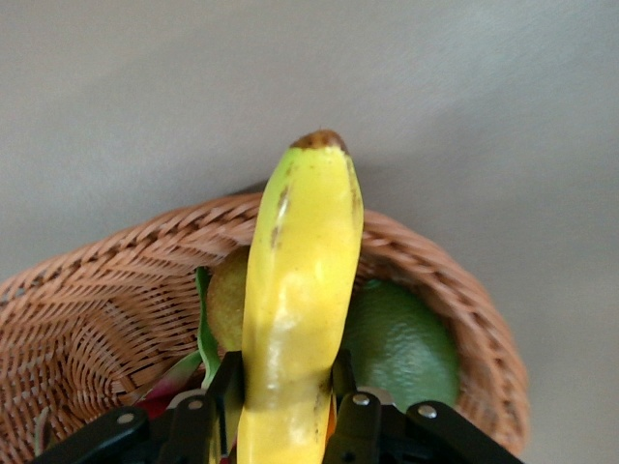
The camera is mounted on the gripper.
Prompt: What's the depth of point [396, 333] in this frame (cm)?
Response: 18.1 cm.

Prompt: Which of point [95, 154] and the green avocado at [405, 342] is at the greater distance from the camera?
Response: Point [95, 154] is the more distant one.

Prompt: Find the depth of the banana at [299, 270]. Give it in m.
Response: Depth: 0.120 m.

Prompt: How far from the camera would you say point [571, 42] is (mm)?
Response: Around 194 mm.

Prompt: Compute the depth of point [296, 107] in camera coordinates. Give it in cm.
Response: 21.9 cm.

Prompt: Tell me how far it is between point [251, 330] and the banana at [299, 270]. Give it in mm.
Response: Somewhere around 31 mm.

